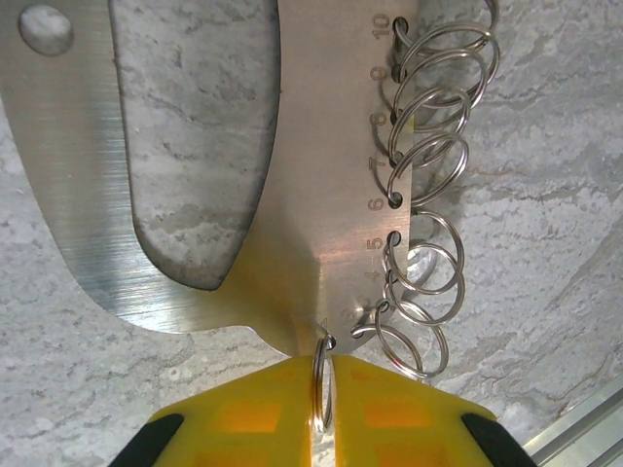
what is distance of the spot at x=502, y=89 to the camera 0.106m
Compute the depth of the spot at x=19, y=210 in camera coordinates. 0.071m
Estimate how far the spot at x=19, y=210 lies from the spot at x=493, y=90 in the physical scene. 0.115m
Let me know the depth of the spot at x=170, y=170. 0.079m
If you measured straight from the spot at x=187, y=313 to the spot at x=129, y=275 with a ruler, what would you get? 0.015m
